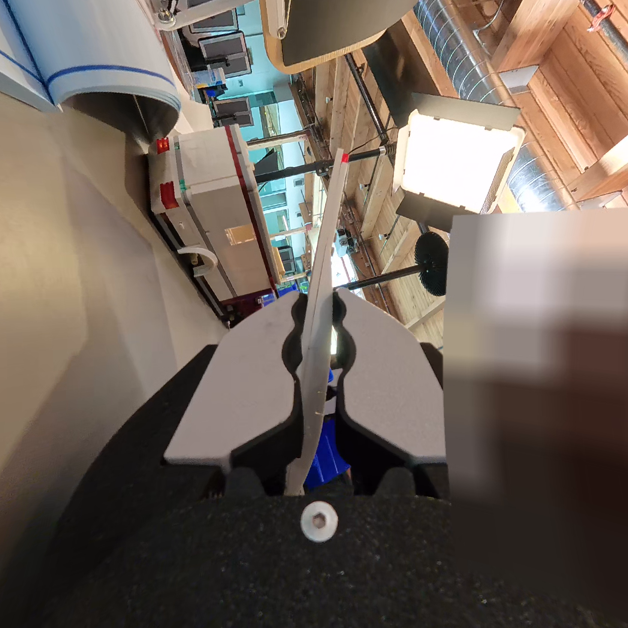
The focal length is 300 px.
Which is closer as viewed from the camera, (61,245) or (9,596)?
(9,596)

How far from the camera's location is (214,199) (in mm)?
188

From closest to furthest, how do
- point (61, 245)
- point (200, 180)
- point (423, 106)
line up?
point (61, 245), point (200, 180), point (423, 106)

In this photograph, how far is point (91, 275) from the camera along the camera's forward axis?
0.112m

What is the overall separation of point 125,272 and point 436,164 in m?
0.855

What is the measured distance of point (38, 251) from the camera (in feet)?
0.294

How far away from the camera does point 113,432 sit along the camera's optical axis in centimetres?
9.9

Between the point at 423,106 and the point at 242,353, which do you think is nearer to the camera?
the point at 242,353

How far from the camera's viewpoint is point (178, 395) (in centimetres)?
7.8

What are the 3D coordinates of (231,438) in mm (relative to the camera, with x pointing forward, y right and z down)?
(67, -18, 27)

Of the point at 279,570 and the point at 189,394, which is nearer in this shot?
the point at 279,570

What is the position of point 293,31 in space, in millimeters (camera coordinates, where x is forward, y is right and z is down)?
(427, -28, -396)

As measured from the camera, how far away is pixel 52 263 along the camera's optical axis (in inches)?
3.67

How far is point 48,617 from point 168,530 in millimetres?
17

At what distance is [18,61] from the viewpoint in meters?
0.092

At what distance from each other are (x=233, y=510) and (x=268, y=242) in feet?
0.661

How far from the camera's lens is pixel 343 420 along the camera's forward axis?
7.1cm

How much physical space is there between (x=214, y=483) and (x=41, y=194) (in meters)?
0.104

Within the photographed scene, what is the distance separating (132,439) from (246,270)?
19.5 centimetres

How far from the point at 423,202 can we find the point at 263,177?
46.1 centimetres

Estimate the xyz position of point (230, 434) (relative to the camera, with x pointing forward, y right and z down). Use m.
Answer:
(0.068, -0.018, 0.027)

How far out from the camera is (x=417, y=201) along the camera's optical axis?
0.883 metres

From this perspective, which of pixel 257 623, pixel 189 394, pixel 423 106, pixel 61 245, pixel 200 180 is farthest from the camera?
pixel 423 106
